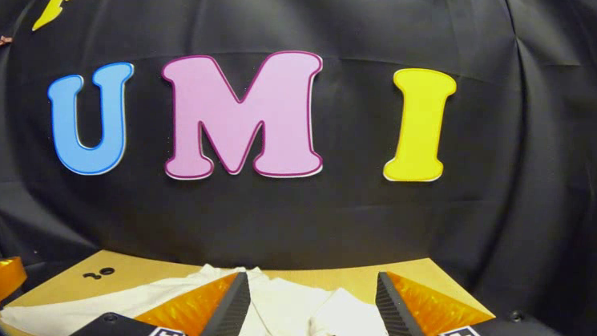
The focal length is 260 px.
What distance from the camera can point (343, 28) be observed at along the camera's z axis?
0.528 m

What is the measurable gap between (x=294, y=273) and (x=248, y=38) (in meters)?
0.691

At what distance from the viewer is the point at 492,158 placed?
59.9 centimetres

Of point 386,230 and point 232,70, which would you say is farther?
point 386,230

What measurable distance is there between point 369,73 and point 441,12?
14.02 inches

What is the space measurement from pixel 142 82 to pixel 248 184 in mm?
399

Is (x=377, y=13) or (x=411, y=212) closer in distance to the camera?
(x=377, y=13)

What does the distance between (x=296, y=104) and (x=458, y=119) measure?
0.433m

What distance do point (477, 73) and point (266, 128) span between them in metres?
0.617

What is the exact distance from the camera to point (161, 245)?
0.636 meters

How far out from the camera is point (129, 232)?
62.5cm

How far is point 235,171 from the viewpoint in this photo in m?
0.585

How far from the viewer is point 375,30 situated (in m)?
0.532

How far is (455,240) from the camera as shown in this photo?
65.8 cm

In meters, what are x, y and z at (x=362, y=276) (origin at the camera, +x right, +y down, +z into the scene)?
(0.174, 0.338, 0.634)

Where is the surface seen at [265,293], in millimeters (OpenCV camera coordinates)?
(-77, 328, 527)

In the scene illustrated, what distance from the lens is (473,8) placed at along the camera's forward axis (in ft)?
1.708

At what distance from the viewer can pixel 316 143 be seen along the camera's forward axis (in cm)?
58.2

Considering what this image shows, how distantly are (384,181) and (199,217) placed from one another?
0.477 meters

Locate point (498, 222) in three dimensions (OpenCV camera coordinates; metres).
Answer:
(0.604, 0.193, 0.591)
